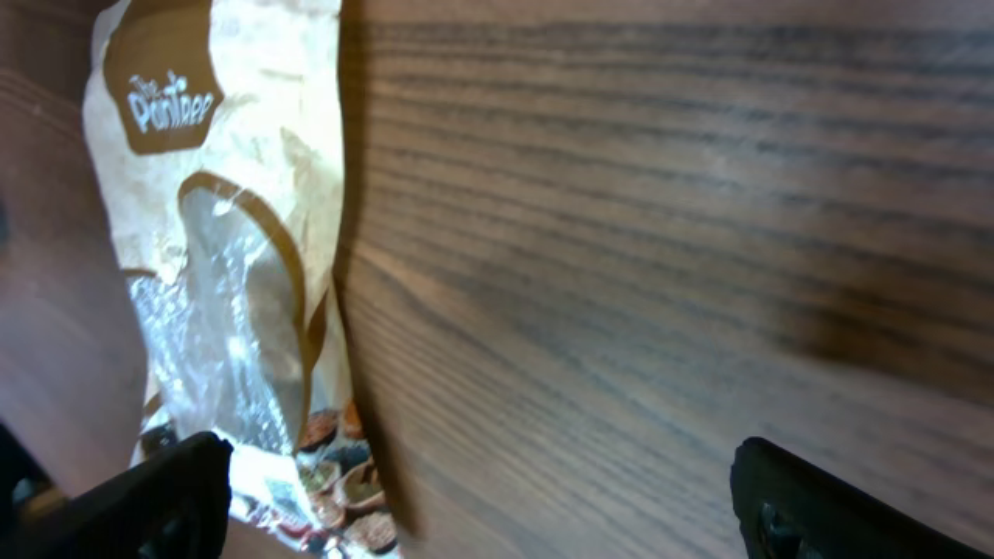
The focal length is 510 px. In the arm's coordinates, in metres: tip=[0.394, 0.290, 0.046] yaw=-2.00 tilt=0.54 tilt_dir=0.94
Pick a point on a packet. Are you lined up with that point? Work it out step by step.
Packet: pixel (212, 117)
Where the gripper would land: (590, 354)
Offset right in the picture ≈ -0.122 m
Offset up in the picture ≈ 0.061 m
Picture right, in the arm's axes = (cos(yaw), sin(yaw)) = (cos(-2.00), sin(-2.00)) = (-0.416, -0.909)
Picture up, in the arm's axes = (-sin(yaw), cos(yaw)) = (0.909, -0.416)
Move = offset right × picture right + offset up × picture up = -0.122 × (-0.416, -0.909) + 0.061 × (0.909, -0.416) = (0.106, 0.086) m
Target = tip + move = (0.394, 0.290) + (0.106, 0.086) = (0.500, 0.376) m
Length of the move = √(0.106² + 0.086²) = 0.136 m
Lined up (within 0.02 m)? 0.136 ≥ 0.02, so no
